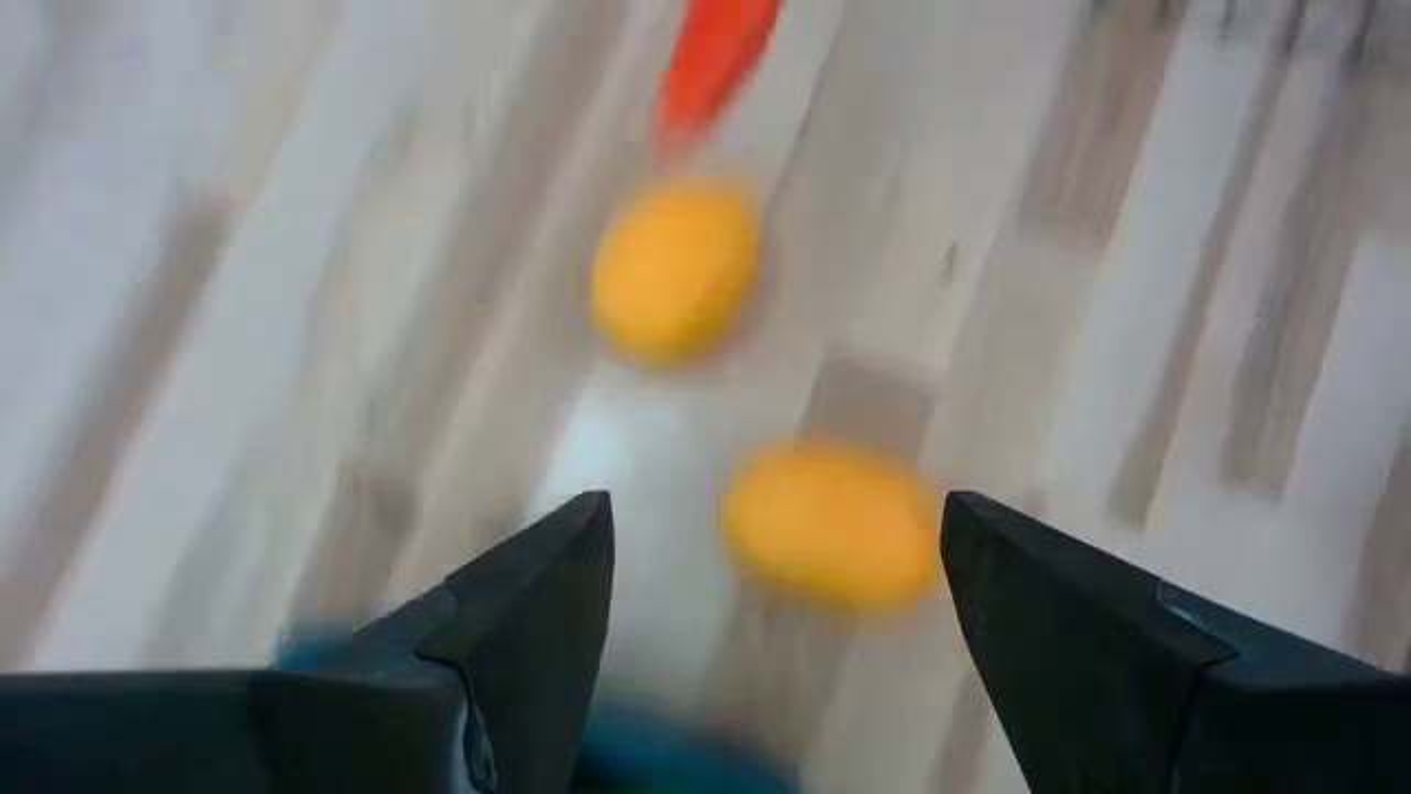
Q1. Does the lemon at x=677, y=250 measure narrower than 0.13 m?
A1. yep

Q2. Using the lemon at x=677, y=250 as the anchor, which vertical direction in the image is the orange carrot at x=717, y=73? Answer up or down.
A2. up

